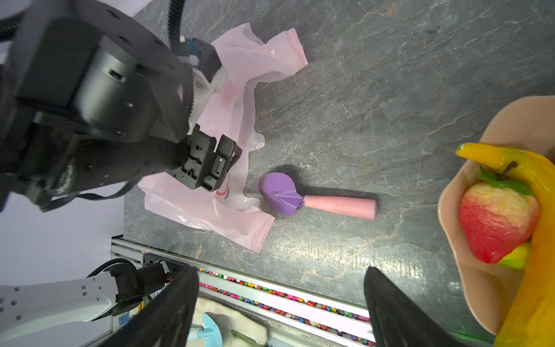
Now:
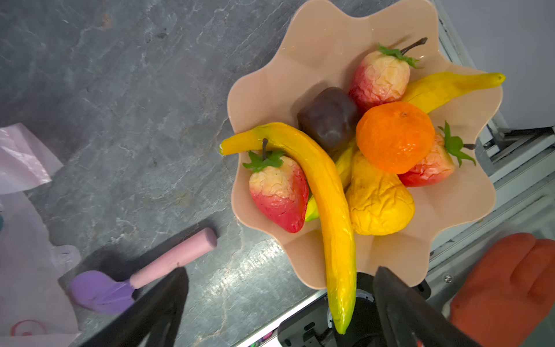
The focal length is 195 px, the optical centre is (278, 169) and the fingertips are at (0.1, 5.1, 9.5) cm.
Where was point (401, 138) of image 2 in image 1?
out of view
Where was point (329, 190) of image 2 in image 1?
out of view
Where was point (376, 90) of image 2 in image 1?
out of view
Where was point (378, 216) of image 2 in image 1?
out of view
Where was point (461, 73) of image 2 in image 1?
out of view
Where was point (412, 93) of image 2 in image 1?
out of view
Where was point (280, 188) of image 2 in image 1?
[515, 215]
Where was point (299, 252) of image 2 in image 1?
[475, 283]
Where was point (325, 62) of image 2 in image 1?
out of view
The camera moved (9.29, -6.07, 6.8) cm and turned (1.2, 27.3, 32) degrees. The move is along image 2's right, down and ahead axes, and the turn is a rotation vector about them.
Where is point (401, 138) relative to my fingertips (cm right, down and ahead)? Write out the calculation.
Same point in image 1: out of view, so can't triangulate
Estimated depth ≈ 15.6 cm
Right of the camera ≈ 9.9 cm
Down from the camera ≈ -2.3 cm
Offset = (right, down, depth) − fingertips = (9.9, -2.3, 15.6) − (0.1, 5.1, 9.5) = (9.8, -7.4, 6.1) cm
Between the fingers? no
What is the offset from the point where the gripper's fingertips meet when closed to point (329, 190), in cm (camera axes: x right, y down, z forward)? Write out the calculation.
Same point in image 1: out of view, so can't triangulate
Estimated depth ≈ 17.8 cm
Right of the camera = (x − centre x) × depth / focal length = (329 − 278) × 17.8 / 195 = 4.7 cm
Down from the camera = (y − centre y) × depth / focal length = (190 − 169) × 17.8 / 195 = 1.9 cm
Offset = (right, down, depth) − fingertips = (4.7, 1.9, 17.8) − (0.1, 5.1, 9.5) = (4.6, -3.2, 8.3) cm
Between the fingers? no
